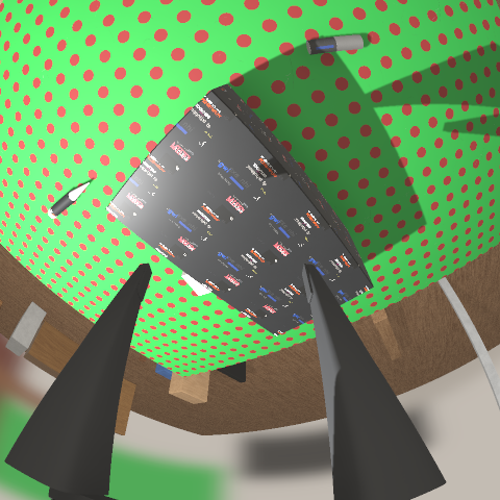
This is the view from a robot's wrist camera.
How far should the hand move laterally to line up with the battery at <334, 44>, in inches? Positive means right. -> 3.4
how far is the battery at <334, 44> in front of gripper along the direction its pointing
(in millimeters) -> 146
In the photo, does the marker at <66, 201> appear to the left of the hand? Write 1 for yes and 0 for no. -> 1
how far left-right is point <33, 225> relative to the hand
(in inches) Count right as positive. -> -12.3
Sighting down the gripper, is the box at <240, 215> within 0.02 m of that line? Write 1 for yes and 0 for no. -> 1
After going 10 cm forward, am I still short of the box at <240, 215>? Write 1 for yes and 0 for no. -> 0
